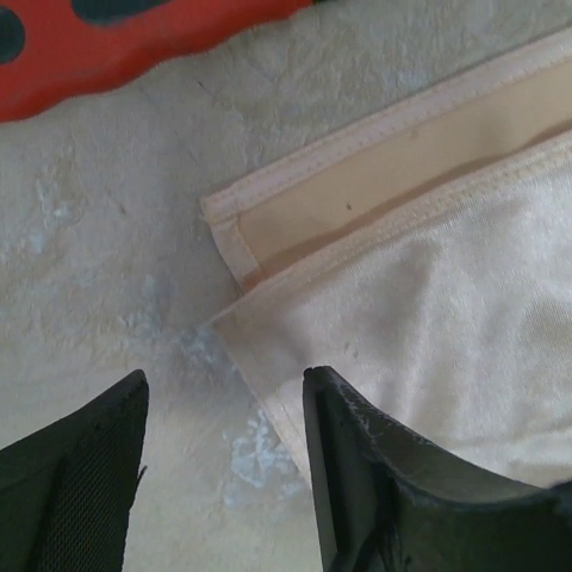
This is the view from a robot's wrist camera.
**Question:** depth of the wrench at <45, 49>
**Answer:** about 11.8 centimeters

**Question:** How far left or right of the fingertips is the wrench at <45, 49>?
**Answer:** 4.2 centimeters left

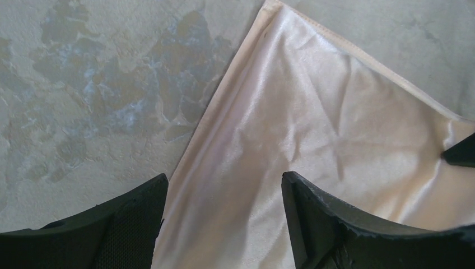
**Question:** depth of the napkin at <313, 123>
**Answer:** about 19.3 centimeters

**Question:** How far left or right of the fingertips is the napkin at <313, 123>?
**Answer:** 6.6 centimeters right

